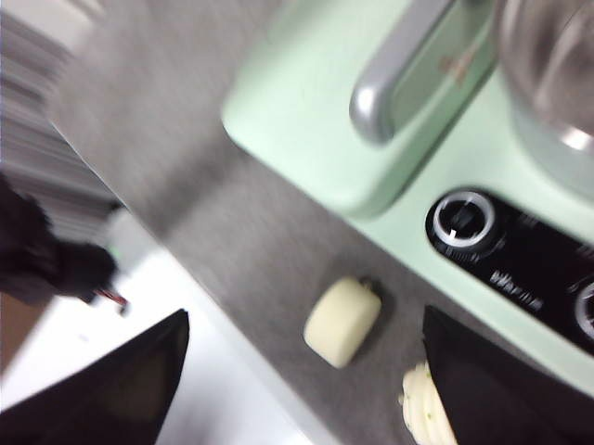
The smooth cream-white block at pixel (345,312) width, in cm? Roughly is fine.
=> 4 cm.
